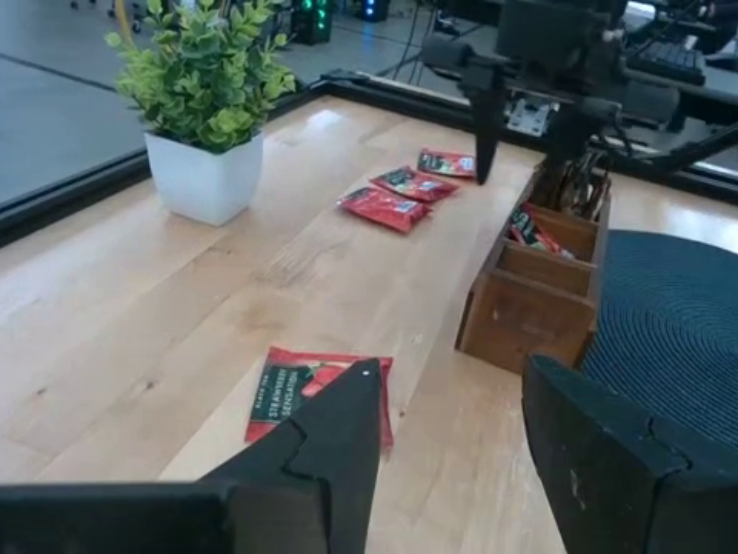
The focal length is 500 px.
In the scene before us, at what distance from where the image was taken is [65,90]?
3009mm

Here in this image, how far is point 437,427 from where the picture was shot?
28.1 cm

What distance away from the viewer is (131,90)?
35.7 centimetres

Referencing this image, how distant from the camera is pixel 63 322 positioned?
0.316 metres

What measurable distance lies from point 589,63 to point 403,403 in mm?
245

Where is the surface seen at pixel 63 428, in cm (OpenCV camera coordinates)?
(-15.2, 7.6, 25.7)

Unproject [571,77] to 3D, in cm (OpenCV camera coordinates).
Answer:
(13.3, -13.1, 31.9)

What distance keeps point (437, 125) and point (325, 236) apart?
37.0cm

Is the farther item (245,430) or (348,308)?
(348,308)

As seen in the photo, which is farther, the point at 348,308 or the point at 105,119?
the point at 105,119

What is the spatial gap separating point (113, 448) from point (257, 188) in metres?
0.294

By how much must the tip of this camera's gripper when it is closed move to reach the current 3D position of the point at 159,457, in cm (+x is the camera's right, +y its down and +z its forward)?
(-12.0, 6.8, 14.0)

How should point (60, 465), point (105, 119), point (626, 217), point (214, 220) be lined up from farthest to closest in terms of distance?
point (105, 119), point (626, 217), point (214, 220), point (60, 465)

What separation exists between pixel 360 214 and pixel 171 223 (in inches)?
6.41

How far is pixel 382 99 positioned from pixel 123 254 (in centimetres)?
50.0

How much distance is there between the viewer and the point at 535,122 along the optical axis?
71.8 cm

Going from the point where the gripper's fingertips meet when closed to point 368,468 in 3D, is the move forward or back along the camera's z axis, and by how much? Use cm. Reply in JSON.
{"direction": "back", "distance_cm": 2.4}

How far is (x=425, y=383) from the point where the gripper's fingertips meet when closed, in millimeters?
206

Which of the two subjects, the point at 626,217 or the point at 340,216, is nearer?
the point at 340,216

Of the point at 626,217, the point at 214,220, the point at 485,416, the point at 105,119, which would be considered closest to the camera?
the point at 485,416

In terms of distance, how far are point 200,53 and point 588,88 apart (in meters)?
0.259

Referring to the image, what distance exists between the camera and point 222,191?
0.401 m

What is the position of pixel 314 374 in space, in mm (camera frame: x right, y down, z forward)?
(-32, 57, 294)

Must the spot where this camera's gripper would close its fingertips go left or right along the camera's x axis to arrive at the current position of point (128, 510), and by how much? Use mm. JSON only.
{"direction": "left", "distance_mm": 35}

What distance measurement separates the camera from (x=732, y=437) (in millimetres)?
290

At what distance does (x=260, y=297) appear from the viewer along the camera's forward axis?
1.171ft

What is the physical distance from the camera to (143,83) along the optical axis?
35.3 centimetres
